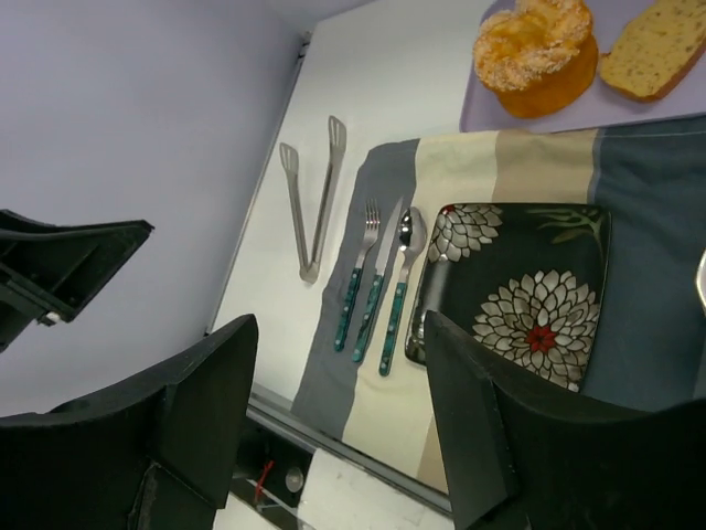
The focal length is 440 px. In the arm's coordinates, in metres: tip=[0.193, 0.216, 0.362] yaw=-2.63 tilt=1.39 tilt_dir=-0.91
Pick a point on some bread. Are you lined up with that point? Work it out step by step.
Bread: at (535, 52)
Going straight down, the gripper lands at: (584, 418)
Offset right in the picture ≈ 0.054 m (as if seen from straight overhead; perspective puts the point's pixel left of the landing spot)
Offset up in the picture ≈ 0.339 m
Picture right, in the arm's axes = (cos(yaw), sin(yaw)) = (cos(-2.63), sin(-2.63)) = (-0.872, -0.490)
Picture up, in the arm's axes = (-sin(yaw), cos(yaw)) = (0.490, -0.872)
Move = offset right × picture right + offset up × picture up = 0.054 × (-0.872, -0.490) + 0.339 × (0.490, -0.872) = (0.119, -0.322) m
Goal = tip + move = (0.193, 0.216) + (0.119, -0.322) = (0.312, -0.106) m
Distance to move = √(0.119² + (-0.322)²) = 0.343 m
Lined up (within 0.02 m)? 0.343 ≥ 0.02, so no
